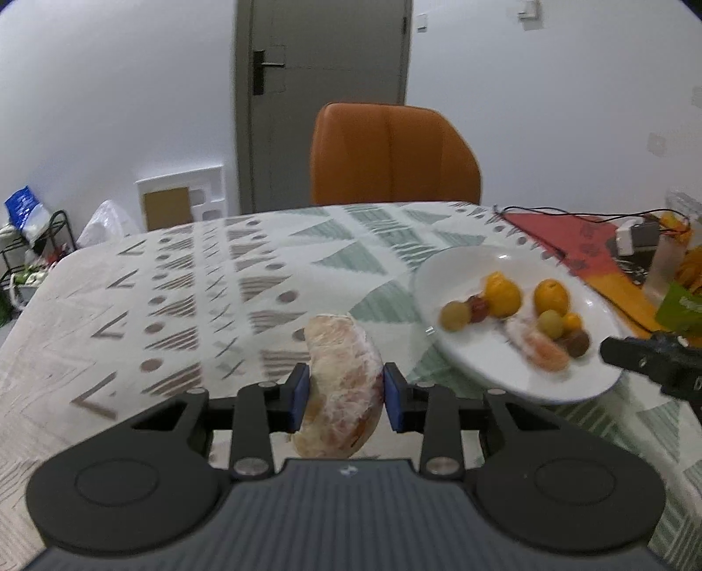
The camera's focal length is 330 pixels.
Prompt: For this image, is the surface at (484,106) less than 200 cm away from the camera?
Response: yes

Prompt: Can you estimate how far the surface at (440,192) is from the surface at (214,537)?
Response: 85.9 cm

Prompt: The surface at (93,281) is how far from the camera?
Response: 30.2 cm

